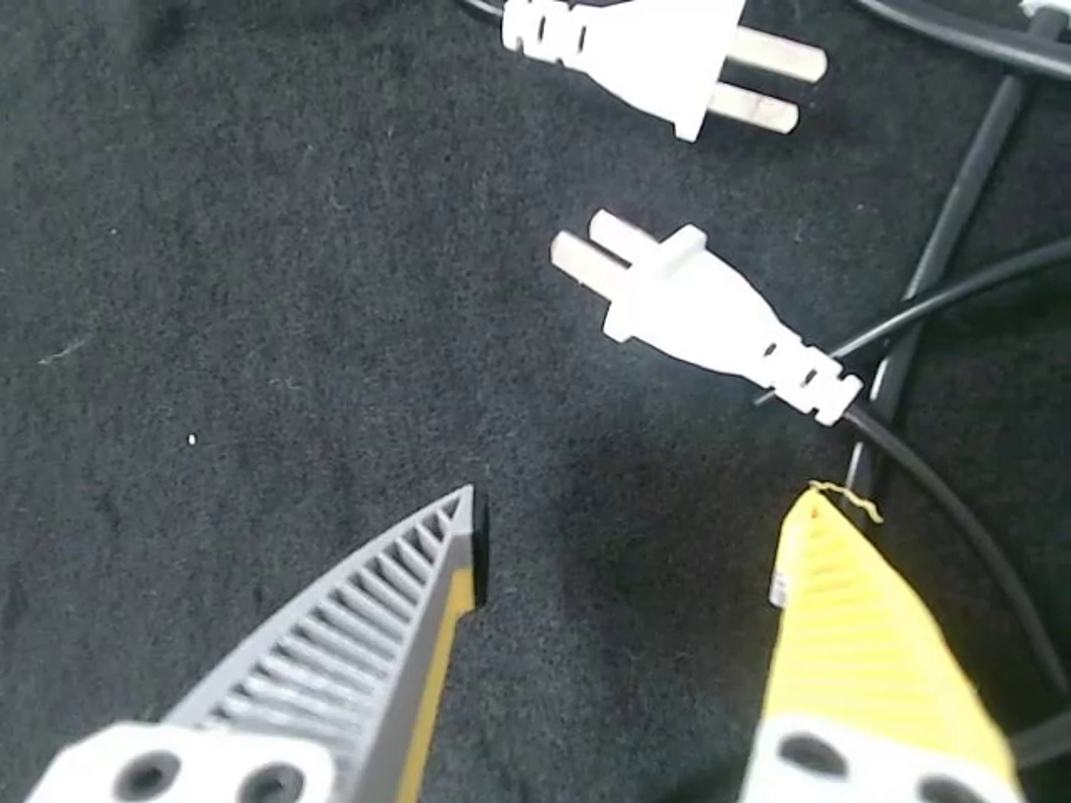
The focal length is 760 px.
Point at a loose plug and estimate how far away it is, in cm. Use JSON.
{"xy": [696, 310], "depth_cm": 12.1}
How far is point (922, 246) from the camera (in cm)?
12.7
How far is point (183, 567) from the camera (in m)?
0.171
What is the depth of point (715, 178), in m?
0.140
